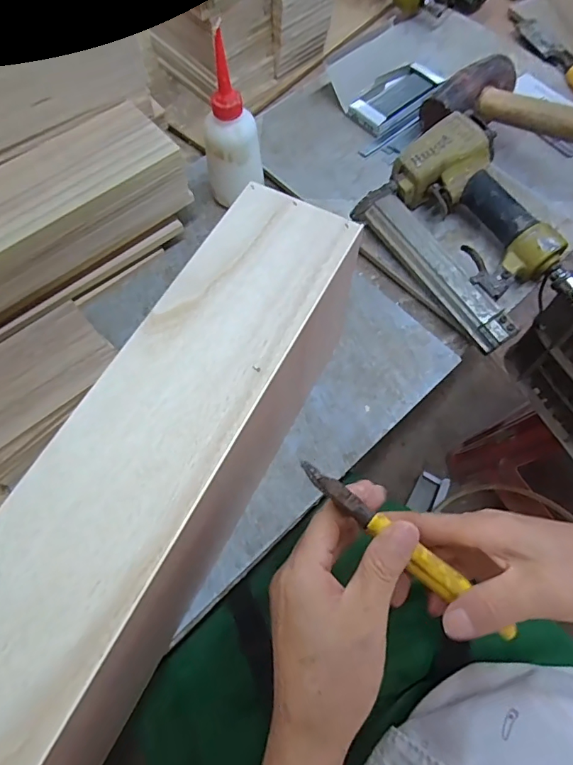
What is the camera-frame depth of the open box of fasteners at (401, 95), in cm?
58.9
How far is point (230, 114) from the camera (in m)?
0.446
